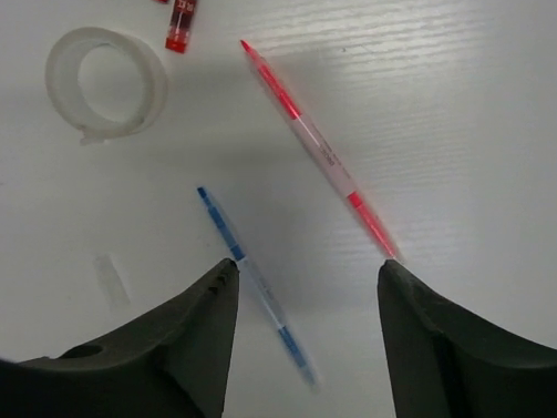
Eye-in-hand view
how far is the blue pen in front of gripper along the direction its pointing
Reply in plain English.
Looks like 1.7 in.
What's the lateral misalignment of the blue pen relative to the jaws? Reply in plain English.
Approximately 0.9 in to the left.
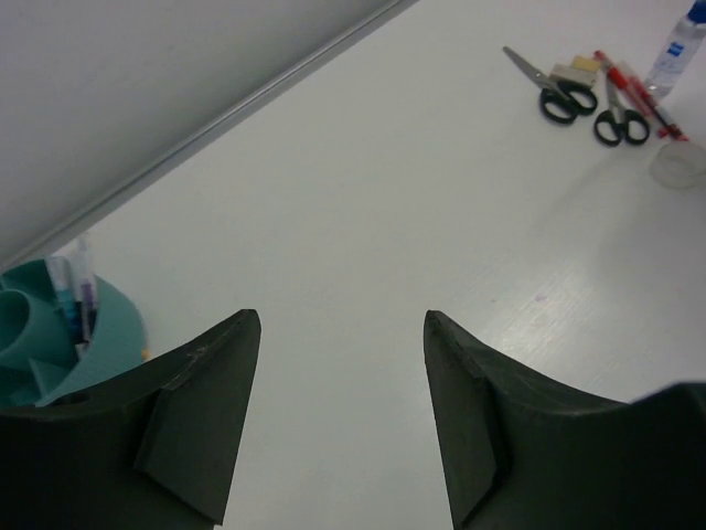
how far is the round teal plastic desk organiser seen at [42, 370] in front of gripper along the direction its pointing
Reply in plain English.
Looks like 3.2 in.
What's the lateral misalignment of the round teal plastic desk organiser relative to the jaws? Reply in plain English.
Approximately 10.2 in to the left.
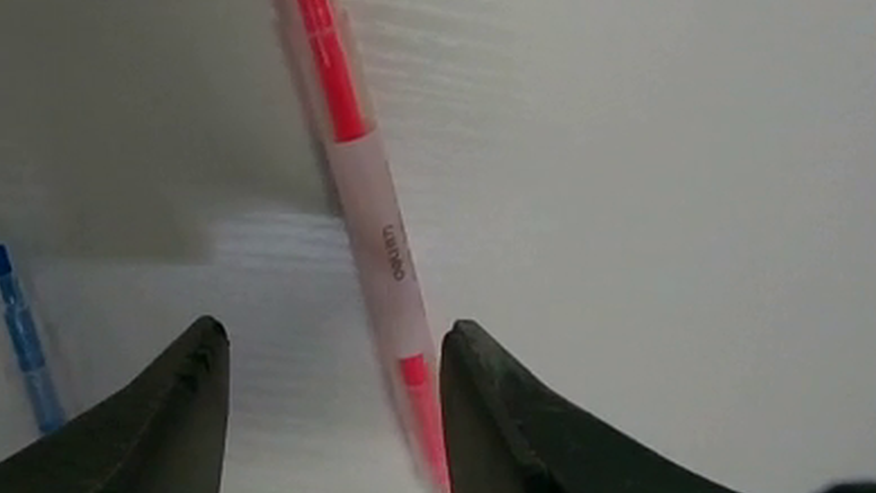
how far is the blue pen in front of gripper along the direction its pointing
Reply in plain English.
Looks like 0.3 in.
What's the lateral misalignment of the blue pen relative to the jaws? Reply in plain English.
Approximately 2.2 in to the left.
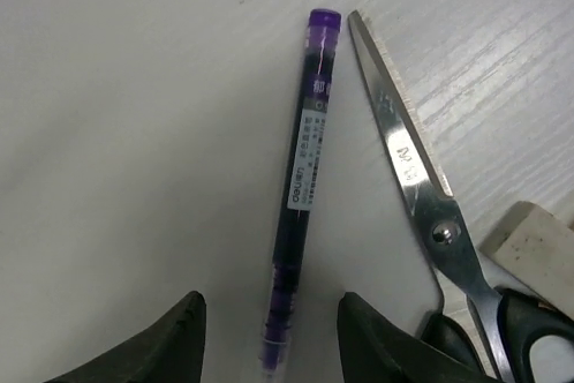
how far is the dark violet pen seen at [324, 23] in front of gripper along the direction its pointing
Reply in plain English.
Looks like 2.0 in.
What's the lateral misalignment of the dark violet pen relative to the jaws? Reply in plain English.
Approximately 0.6 in to the right.
